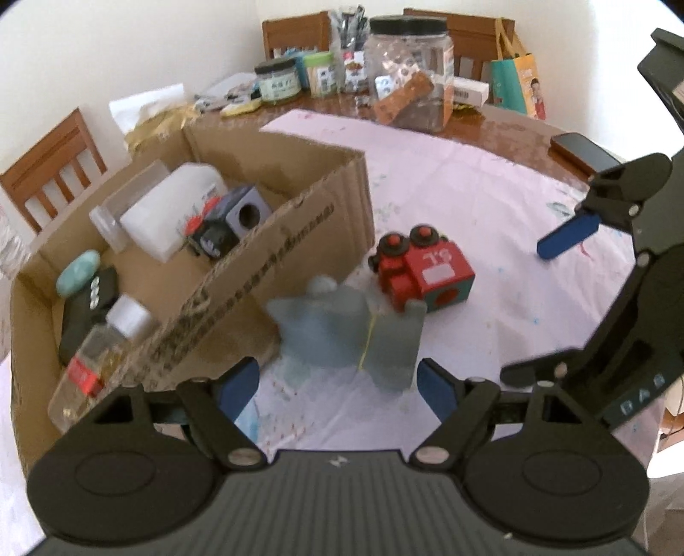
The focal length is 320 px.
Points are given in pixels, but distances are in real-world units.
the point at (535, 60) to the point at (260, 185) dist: 102 centimetres
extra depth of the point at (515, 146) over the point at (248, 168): 4 centimetres
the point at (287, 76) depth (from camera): 44 centimetres
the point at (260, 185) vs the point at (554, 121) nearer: The point at (260, 185)
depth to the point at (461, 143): 31 centimetres
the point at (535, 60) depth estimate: 67 centimetres
